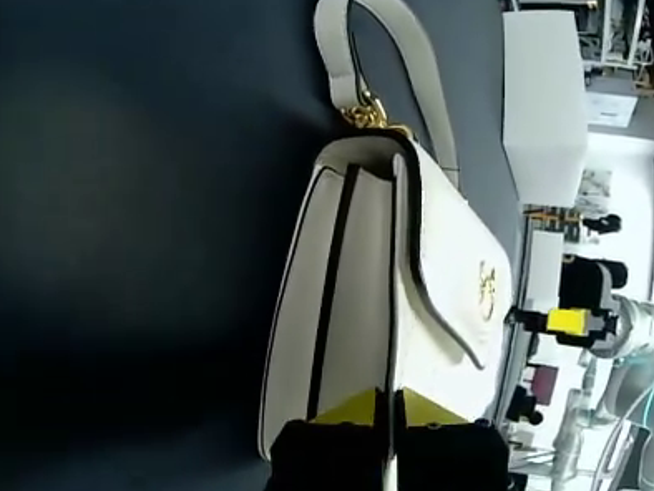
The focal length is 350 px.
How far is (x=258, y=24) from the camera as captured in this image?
10.9 cm

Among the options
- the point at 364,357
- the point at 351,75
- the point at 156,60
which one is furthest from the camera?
the point at 351,75

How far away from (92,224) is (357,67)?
0.12 meters

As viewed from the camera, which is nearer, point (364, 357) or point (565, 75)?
point (364, 357)

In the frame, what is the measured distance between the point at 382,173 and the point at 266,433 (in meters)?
0.11

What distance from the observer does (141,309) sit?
3.47 inches

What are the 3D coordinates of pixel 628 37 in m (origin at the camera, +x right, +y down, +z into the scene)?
(3.081, -2.409, 2.230)

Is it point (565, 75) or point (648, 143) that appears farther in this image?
point (648, 143)

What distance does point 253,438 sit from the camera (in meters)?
0.12

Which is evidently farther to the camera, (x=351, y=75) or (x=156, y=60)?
(x=351, y=75)

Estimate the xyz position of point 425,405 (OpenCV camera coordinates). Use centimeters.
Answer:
(2.8, 4.8, 9.4)

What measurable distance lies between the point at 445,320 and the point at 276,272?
0.07 meters

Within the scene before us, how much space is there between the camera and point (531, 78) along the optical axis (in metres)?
0.50

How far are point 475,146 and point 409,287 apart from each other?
0.31 meters

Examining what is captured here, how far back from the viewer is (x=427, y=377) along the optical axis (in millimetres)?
129

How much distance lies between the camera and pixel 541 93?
1.600 feet

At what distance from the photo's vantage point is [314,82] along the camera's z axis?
13.9 centimetres

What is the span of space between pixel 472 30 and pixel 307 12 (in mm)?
323

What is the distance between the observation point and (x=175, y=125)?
0.302ft

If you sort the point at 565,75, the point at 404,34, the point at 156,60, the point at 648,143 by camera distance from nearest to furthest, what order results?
the point at 156,60 < the point at 404,34 < the point at 565,75 < the point at 648,143

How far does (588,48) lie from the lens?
2.77 m

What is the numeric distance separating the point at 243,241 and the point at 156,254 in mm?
33

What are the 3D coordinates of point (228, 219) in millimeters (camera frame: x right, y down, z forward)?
(-33, -9, 113)
